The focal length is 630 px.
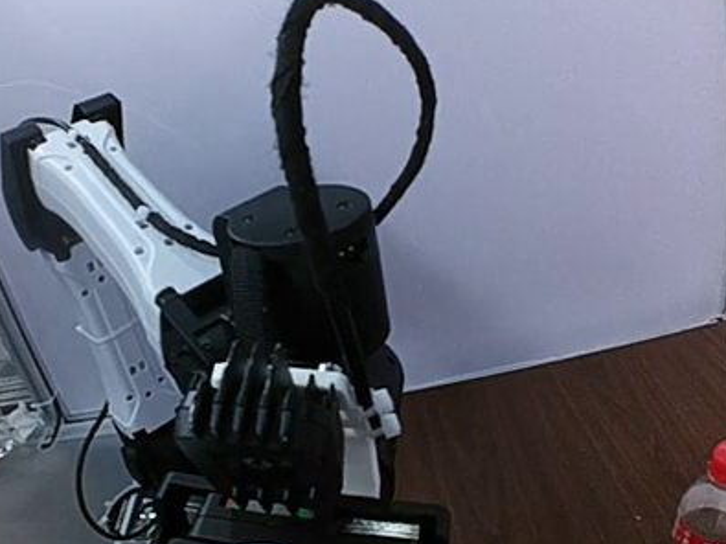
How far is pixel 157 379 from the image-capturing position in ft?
1.734

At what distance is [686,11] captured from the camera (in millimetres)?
650

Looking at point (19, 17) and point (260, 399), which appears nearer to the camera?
point (260, 399)

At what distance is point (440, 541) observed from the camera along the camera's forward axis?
0.609ft

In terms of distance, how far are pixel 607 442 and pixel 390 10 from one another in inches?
20.38

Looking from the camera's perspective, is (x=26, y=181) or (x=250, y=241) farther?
(x=26, y=181)

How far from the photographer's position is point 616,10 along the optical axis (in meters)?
0.647

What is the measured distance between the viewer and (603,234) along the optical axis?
765 millimetres

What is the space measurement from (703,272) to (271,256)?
2.569 feet

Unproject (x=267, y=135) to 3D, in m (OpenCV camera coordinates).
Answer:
(-0.105, -0.153, 0.680)

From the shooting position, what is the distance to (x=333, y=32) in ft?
2.095

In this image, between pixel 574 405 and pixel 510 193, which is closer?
pixel 574 405

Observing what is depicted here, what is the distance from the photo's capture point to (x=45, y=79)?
62.6 cm

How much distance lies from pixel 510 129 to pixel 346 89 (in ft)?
0.636

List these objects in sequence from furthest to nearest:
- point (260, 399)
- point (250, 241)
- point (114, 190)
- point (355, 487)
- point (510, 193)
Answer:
point (510, 193) > point (114, 190) > point (250, 241) > point (355, 487) > point (260, 399)

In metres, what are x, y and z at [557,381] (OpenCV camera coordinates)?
(0.239, 0.132, 0.732)

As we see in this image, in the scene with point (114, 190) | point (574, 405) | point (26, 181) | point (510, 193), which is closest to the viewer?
point (114, 190)

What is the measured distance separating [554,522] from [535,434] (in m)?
0.130

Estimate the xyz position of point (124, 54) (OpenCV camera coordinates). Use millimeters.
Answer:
(-260, -243, 627)

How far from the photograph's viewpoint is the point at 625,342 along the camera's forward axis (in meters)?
0.838

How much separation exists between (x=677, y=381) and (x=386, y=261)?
1.271 ft

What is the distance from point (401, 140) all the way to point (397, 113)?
0.106ft

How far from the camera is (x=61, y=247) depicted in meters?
0.445
